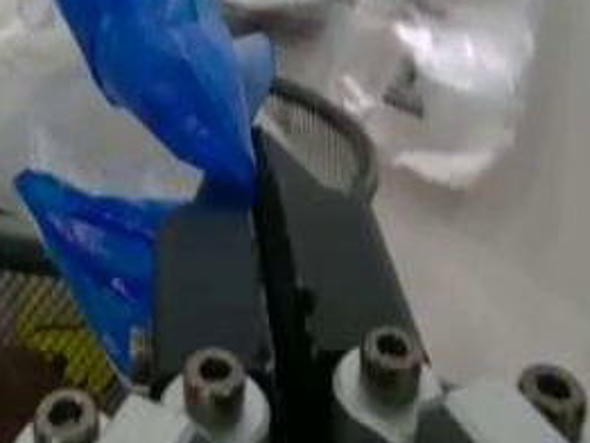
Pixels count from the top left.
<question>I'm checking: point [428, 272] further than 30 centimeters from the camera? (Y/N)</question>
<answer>Y</answer>
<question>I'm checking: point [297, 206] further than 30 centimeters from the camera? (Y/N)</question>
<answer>N</answer>
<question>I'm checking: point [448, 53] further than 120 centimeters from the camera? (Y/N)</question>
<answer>N</answer>
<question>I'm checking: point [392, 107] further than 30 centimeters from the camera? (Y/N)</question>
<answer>Y</answer>
